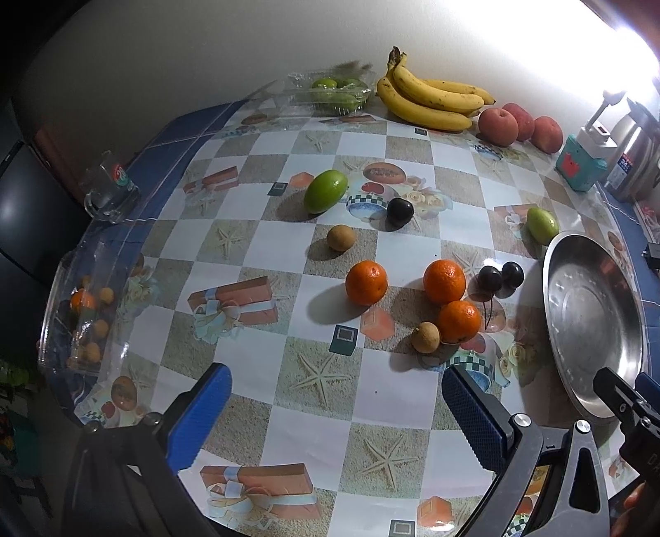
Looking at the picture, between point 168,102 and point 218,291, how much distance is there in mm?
655

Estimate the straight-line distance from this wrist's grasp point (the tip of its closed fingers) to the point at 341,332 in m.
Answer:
0.087

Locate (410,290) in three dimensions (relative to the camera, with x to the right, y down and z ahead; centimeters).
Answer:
(7.1, 0.0, 23.0)

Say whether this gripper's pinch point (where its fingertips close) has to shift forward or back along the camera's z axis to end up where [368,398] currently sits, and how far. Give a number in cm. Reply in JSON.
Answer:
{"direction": "forward", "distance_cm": 6.2}

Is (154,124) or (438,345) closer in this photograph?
(438,345)

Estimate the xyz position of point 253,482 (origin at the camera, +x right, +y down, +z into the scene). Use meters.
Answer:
(-0.069, 0.164, 0.163)

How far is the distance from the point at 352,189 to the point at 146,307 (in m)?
0.288

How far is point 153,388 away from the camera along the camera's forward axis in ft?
0.668

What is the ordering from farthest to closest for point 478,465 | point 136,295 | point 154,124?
point 154,124
point 136,295
point 478,465

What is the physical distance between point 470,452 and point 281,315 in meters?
0.213

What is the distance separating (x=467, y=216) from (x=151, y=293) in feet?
1.290

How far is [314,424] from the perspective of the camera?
0.187m

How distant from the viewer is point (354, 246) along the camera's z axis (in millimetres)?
255

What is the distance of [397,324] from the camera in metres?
0.218

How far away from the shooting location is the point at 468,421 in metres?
0.079

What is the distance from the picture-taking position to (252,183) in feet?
1.010

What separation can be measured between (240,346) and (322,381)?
3.22 inches

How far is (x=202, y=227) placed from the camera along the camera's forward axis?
0.284 meters

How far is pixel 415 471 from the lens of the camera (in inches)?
6.35

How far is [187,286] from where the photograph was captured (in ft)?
0.818

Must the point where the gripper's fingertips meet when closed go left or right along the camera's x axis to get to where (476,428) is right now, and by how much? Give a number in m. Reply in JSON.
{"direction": "right", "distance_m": 0.053}

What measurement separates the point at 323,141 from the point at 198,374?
346 mm

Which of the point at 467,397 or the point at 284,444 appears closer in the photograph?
the point at 467,397

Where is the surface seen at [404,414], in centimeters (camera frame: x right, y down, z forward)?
(5.7, 10.1, 18.5)

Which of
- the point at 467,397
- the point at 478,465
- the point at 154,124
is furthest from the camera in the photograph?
the point at 154,124

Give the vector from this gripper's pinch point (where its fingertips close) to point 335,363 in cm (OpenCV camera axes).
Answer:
(0.1, 2.6, 7.6)

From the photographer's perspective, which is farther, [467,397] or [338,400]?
[338,400]
